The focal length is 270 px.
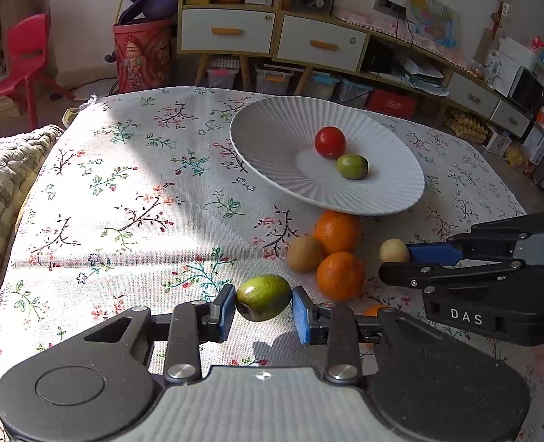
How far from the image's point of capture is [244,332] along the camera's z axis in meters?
0.17

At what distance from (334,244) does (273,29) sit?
102.6 centimetres

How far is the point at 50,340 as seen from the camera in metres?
0.13

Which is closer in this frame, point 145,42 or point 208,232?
point 208,232

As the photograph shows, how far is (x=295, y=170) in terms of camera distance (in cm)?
27.4

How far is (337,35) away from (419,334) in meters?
1.18

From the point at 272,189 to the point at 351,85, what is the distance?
1.15 m

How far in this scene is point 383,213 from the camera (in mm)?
203

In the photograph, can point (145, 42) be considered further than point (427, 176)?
Yes

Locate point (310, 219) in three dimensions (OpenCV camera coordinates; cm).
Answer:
(3.5, -0.1, 24.5)

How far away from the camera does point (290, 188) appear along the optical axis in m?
0.21

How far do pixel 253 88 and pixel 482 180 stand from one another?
3.345ft

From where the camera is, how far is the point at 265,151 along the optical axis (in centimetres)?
26.2

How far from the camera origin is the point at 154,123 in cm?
30.1

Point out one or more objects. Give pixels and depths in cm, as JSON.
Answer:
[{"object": "floral cloth", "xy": [132, 183], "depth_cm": 23.5}, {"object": "green oval fruit", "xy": [263, 297], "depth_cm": 13.8}]

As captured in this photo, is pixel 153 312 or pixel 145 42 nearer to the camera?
pixel 153 312

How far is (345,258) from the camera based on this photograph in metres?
0.19

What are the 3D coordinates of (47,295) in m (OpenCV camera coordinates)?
(-0.167, 0.055, 0.148)
